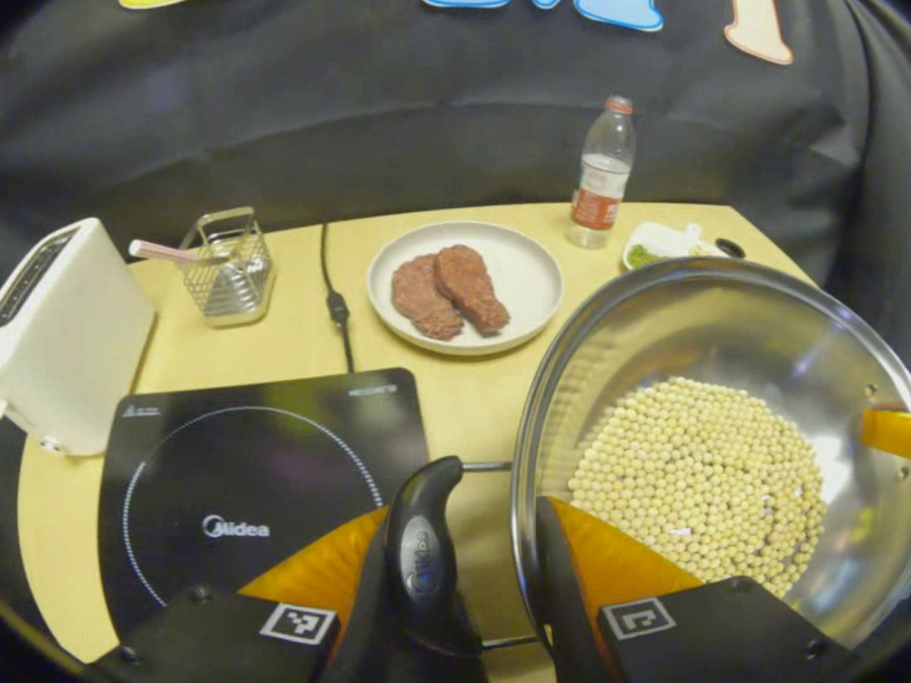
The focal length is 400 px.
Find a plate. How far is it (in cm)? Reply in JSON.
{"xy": [526, 274], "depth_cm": 48.1}
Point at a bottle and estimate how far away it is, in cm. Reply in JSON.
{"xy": [608, 141], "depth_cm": 41.5}
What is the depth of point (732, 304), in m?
0.21
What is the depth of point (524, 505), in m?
0.12
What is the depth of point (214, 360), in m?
0.38
